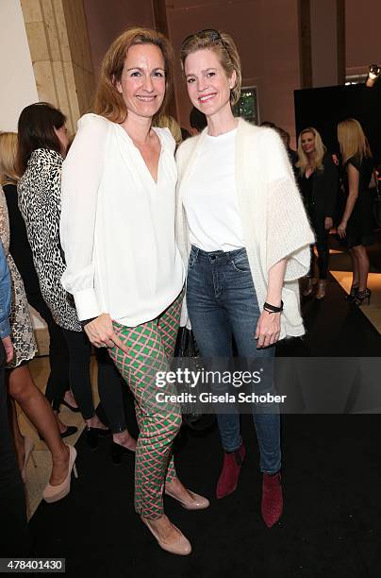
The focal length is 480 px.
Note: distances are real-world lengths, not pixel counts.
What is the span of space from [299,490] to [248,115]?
412 inches

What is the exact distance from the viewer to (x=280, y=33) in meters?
10.9

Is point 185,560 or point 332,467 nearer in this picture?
point 185,560

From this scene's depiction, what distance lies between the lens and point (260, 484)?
2.16m

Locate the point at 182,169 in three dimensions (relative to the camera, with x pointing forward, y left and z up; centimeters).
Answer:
(174, 3, 43)

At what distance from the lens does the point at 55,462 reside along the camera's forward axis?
2217 mm

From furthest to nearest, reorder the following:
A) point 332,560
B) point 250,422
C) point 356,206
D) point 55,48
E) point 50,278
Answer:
point 356,206 > point 55,48 > point 250,422 > point 50,278 > point 332,560

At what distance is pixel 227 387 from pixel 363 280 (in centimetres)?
300

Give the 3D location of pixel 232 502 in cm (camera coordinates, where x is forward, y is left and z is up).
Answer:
(207, -18, -92)

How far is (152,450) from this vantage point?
1.66 m

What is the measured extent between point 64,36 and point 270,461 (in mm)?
3403

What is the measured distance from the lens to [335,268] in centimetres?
609

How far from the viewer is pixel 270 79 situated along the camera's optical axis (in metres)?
11.1

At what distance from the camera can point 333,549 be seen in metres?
1.76

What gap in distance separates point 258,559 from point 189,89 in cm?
171

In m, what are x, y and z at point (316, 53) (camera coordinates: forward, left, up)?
(9.77, -2.58, 4.81)

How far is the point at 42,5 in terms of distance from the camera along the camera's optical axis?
3.47 meters

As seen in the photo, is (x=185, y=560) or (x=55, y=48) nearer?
(x=185, y=560)

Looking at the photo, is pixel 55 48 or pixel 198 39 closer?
pixel 198 39

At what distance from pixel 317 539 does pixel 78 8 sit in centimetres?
415

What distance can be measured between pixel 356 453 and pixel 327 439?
0.18 metres

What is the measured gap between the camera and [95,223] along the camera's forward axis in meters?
1.50

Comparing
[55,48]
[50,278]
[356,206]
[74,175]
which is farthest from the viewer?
[356,206]
